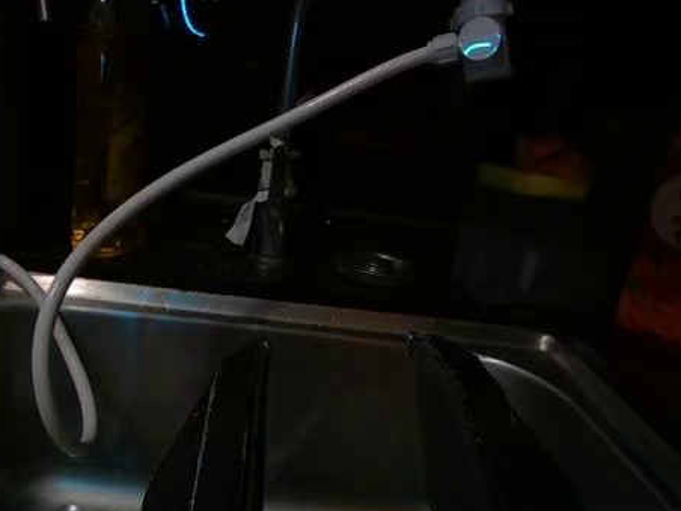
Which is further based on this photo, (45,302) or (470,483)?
(45,302)

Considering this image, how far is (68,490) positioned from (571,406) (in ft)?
1.42

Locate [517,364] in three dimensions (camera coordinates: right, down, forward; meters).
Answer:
(0.150, 0.092, 0.531)

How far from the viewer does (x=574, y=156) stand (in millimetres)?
553

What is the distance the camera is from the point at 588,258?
0.58 meters

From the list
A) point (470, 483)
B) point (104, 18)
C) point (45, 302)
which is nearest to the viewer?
point (470, 483)

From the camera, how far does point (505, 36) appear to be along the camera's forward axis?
430 mm

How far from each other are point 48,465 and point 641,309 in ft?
1.76

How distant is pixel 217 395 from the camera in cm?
8.5

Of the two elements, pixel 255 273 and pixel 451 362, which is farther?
pixel 255 273

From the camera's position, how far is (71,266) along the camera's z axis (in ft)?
1.26

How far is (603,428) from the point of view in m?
0.44

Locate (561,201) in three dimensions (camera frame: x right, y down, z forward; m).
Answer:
(0.196, -0.049, 0.561)

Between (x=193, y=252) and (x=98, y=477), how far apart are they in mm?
226

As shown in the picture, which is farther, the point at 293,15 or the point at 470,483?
the point at 293,15

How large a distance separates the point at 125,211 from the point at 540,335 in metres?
0.38

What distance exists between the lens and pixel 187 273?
0.56 m

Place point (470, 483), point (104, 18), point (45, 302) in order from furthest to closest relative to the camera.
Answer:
point (104, 18) > point (45, 302) > point (470, 483)

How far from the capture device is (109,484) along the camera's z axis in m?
0.54

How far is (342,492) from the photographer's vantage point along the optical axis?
0.57 metres

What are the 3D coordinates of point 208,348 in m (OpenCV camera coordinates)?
(-0.117, 0.081, 0.529)

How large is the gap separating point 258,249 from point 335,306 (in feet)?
0.30
